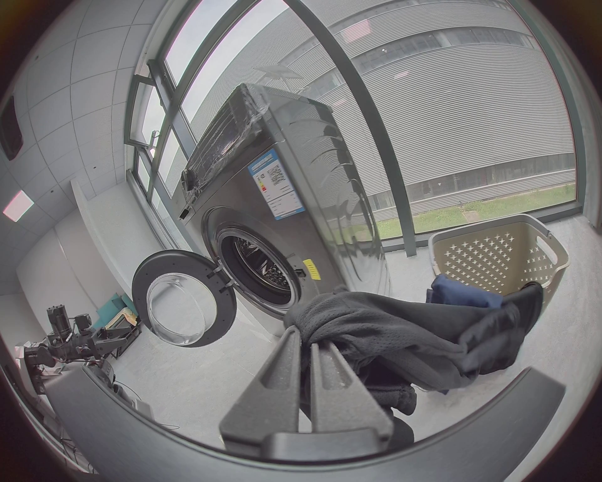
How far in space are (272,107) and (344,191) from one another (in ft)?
0.820

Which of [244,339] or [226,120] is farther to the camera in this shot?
[244,339]

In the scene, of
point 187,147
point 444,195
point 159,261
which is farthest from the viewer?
point 187,147

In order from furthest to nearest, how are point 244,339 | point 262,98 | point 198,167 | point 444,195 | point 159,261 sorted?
1. point 244,339
2. point 444,195
3. point 159,261
4. point 198,167
5. point 262,98

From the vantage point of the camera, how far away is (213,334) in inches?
23.59

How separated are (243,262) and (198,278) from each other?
184 mm

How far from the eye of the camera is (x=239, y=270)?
23.93 inches

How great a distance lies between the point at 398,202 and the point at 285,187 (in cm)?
71.5

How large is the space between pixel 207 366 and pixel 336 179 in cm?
121.3

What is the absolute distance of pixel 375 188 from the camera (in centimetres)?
86.1

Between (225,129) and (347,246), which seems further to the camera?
(347,246)

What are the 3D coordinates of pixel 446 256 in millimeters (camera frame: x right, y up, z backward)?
(458, -50, -410)

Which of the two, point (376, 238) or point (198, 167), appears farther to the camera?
point (376, 238)

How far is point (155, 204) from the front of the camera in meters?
2.790

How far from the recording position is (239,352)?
79.5cm

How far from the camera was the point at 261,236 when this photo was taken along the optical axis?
369mm

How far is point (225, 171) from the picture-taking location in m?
0.289

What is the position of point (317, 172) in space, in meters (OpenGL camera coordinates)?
(0.031, 0.130, -0.295)

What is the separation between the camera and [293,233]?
0.297 metres

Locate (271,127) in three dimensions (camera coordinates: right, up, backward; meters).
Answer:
(-0.045, 0.171, -0.214)

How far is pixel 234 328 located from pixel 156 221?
139.76 inches

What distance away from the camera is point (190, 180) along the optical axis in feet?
1.181

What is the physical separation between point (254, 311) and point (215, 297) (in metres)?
0.204
